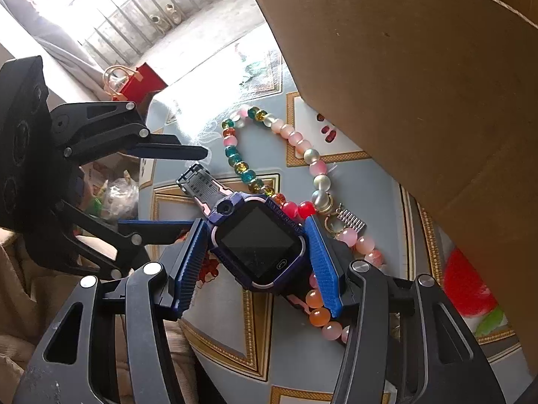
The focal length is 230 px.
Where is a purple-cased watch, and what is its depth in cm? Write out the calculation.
Location: (260, 245)
Edges: (212, 252), (265, 195)
Span in pixels = sqrt((265 - 212)^2 + (252 - 195)^2) = 78 px
Real span: about 4.3 cm
Distance from the camera = focal length * real span / span in pixels = 230 * 4.3 / 78 = 12.7 cm
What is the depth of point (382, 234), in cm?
11.7
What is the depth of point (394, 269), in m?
0.10
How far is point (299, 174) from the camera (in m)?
0.16
